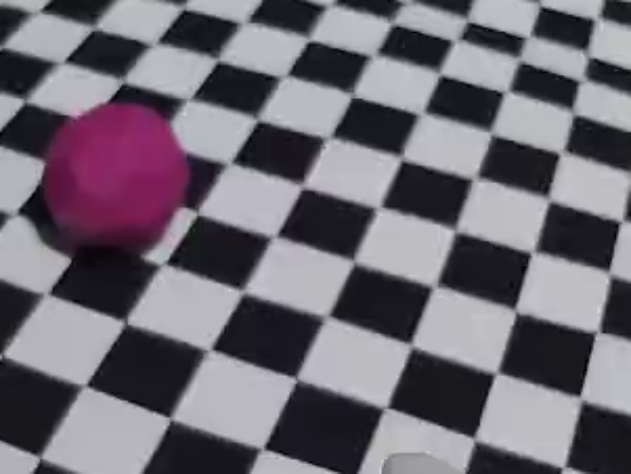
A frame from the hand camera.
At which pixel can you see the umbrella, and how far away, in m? I can't find the umbrella in this picture.
At which pixel can you see a pink ball, and how far away, in m? column 116, row 177, 0.249 m
